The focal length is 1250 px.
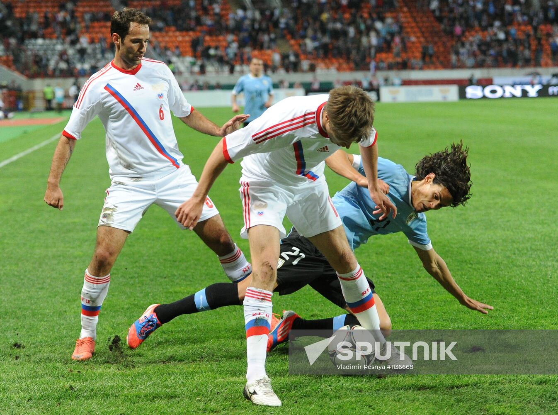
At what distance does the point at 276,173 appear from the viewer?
7.21 meters

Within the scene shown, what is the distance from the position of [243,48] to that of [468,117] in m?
34.2

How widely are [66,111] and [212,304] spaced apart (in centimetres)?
6313

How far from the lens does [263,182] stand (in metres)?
7.22

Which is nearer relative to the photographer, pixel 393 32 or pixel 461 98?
pixel 461 98

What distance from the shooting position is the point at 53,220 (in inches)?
700

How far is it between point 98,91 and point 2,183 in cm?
1554

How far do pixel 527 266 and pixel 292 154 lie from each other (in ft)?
17.9

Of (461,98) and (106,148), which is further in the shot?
(461,98)

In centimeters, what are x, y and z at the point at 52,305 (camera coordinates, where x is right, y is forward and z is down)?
(-190, 1052, 82)

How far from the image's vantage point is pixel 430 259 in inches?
327

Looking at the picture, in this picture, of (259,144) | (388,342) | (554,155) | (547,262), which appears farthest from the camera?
(554,155)

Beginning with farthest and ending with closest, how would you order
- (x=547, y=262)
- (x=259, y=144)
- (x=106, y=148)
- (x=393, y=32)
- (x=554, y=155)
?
(x=393, y=32) → (x=554, y=155) → (x=547, y=262) → (x=106, y=148) → (x=259, y=144)

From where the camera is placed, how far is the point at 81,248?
47.9 feet

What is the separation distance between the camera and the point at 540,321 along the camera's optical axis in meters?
8.95

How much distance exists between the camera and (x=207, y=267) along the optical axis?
1280 cm

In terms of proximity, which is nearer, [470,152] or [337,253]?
[337,253]

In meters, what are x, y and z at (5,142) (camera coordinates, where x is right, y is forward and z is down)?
(-8.40, 38.37, -1.98)

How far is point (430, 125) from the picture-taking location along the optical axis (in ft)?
128

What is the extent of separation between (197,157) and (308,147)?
854 inches

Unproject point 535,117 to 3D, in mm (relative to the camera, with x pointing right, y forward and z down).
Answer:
(8567, 41719, -3008)

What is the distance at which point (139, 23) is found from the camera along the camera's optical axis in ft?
28.2

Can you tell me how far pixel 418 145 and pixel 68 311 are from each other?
20.2 metres
